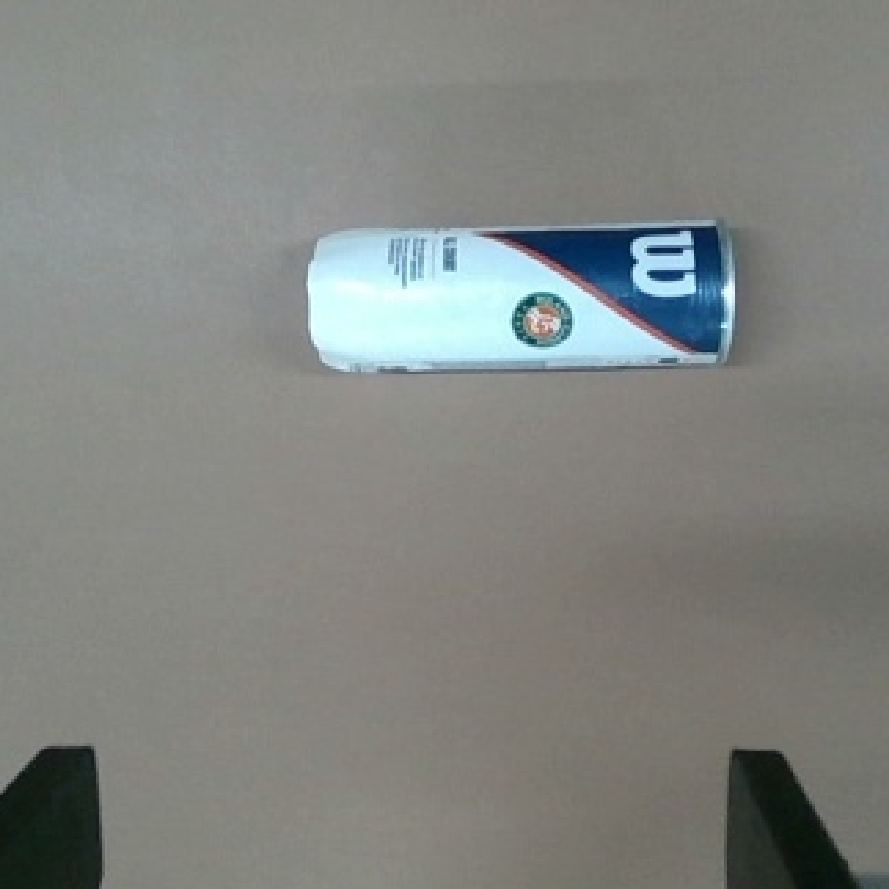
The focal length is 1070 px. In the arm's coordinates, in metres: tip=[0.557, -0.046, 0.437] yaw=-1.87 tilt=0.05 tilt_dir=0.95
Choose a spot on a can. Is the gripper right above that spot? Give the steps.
Can: at (617, 293)
Spot straight below the gripper: (503, 461)
Error right in the image: about 0.060 m
Error up in the image: about 0.091 m
Image right, in the arm's axes = (cos(yaw), sin(yaw)) = (cos(-1.87), sin(-1.87)) = (-0.295, -0.956)
Image up, in the arm's axes = (-sin(yaw), cos(yaw)) = (0.956, -0.295)
Move = error right * image right + error up * image up = 0.060 * (-0.295, -0.956) + 0.091 * (0.956, -0.295) = (0.069, -0.084) m
Goal = tip + move = (0.557, -0.046) + (0.069, -0.084) = (0.626, -0.130) m
Distance to move = sqrt(0.069^2 + (-0.084)^2) = 0.109 m
Lined up (within 0.02 m)? 0.109 >= 0.02, so no
